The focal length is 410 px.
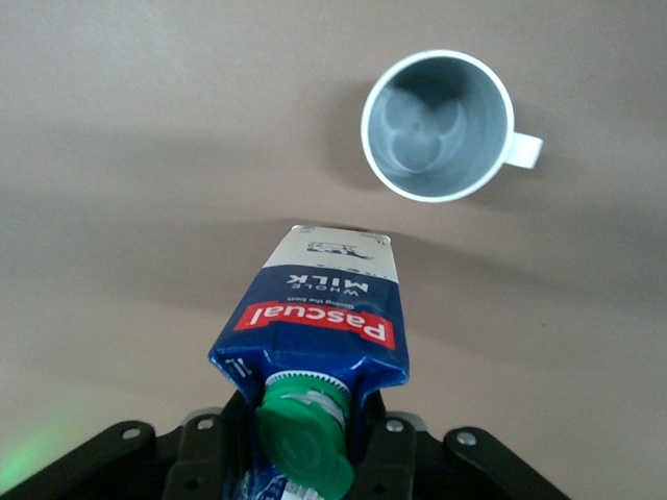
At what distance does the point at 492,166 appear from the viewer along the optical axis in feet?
0.753

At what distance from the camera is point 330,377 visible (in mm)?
139

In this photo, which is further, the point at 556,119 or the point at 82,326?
the point at 82,326

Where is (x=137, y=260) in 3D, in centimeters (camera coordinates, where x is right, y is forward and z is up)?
(-18.5, 37.1, -0.6)

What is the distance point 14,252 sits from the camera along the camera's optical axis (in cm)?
38.1

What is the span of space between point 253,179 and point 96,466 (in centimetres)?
26.6

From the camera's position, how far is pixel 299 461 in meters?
0.129

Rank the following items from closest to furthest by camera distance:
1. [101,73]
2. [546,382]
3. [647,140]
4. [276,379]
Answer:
[276,379] → [647,140] → [101,73] → [546,382]

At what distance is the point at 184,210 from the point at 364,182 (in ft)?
0.516

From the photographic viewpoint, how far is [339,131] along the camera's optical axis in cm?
31.7

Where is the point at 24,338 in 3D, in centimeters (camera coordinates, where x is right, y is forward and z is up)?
(-32.2, 41.3, -8.6)

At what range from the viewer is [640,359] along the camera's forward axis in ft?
1.167

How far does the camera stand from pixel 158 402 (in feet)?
1.393

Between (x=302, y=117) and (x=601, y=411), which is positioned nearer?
(x=302, y=117)

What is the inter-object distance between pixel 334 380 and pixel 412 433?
34mm

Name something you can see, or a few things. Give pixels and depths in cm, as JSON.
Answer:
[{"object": "green cap", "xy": [303, 435], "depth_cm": 12.7}, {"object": "milk", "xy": [319, 313], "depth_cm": 16.2}]

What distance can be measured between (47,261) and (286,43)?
300 millimetres

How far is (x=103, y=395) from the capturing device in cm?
42.9
